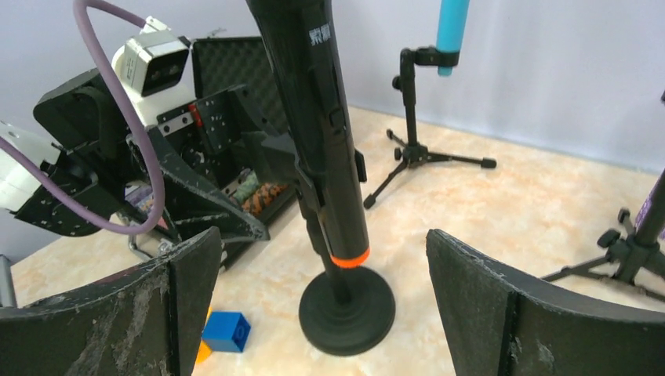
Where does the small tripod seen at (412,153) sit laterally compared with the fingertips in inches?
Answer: right: 5.1 inches
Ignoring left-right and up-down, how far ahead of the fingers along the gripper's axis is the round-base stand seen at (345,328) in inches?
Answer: 1.5 inches
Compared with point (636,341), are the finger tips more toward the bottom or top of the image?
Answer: top
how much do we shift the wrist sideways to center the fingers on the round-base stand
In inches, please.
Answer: right: 0.7 inches
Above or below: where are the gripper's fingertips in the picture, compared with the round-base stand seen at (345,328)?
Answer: above
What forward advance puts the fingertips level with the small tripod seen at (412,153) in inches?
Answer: 12.2 inches
